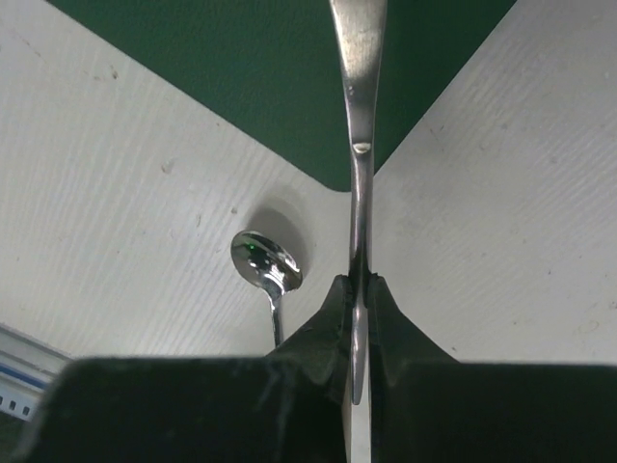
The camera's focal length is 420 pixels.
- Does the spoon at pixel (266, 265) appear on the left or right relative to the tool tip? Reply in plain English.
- Left, I think.
